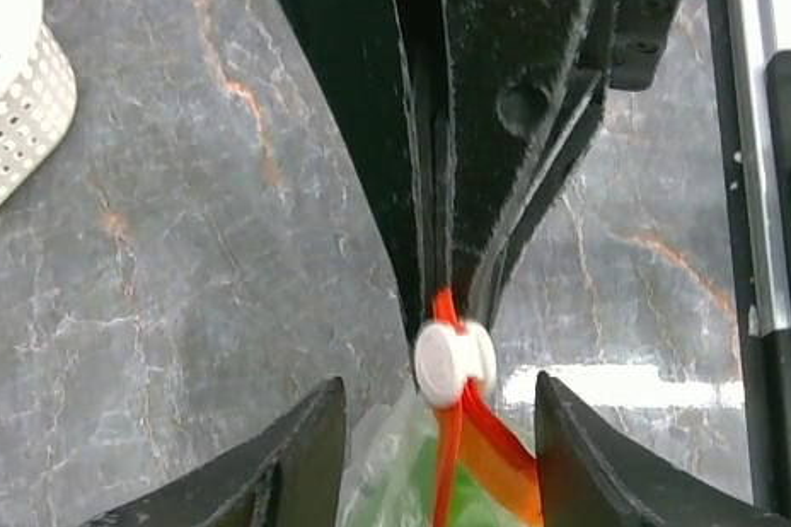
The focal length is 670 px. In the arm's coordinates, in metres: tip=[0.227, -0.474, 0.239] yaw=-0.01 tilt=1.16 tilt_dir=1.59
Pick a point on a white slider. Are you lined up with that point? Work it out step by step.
White slider: pixel (449, 359)
Spot straight below the gripper: (438, 395)
Offset right in the image: about 0.004 m
Offset up in the image: about 0.002 m
Image right, in the arm's axes = (cos(yaw), sin(yaw)) = (cos(-0.01), sin(-0.01)) = (1.000, -0.010)
Image up, in the arm's axes = (-sin(yaw), cos(yaw)) = (0.010, 1.000)
Move = offset right * image right + offset up * image up = 0.004 * (1.000, -0.010) + 0.002 * (0.010, 1.000) = (0.004, 0.002) m
Target = tip + move = (0.227, -0.474) + (0.004, 0.002) = (0.231, -0.472) m
Distance to move = sqrt(0.004^2 + 0.002^2) = 0.004 m
Lined up (within 0.02 m)? 0.004 < 0.02, so yes
